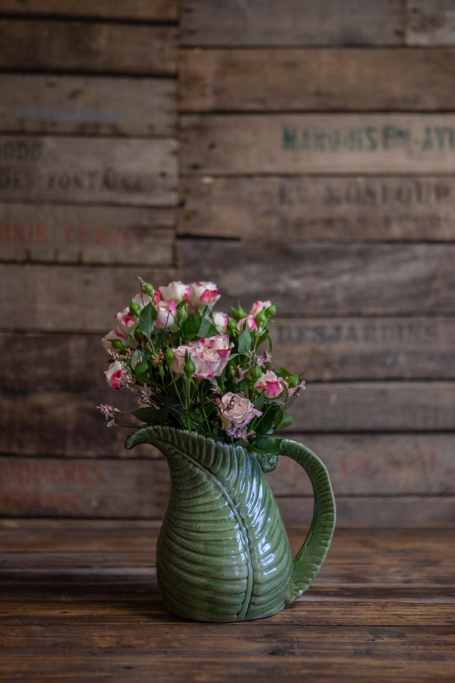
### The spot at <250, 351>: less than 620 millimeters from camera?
nope

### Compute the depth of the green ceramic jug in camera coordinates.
around 845 millimeters

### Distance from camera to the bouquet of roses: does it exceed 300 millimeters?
yep

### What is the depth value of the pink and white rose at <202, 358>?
around 819 millimeters

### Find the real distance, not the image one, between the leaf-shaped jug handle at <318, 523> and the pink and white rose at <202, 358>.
around 256 millimeters

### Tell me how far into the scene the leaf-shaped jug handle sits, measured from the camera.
around 921 millimeters

